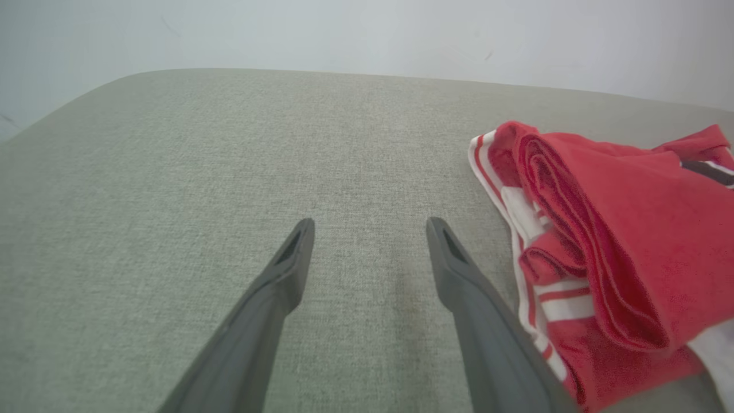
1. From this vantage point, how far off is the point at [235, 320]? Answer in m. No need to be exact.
0.07 metres
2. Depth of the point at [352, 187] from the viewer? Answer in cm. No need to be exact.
19 centimetres
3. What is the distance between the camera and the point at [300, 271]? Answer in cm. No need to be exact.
9 centimetres
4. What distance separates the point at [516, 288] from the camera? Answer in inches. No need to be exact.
6 inches
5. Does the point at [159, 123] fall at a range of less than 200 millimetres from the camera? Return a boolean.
false
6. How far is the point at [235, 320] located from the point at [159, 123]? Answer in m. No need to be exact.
0.26 metres
